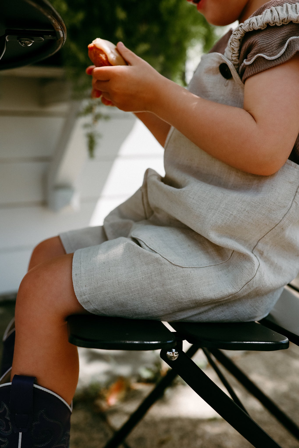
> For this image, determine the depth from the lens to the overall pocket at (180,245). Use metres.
~0.707 metres
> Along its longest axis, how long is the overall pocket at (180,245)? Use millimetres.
~120 millimetres
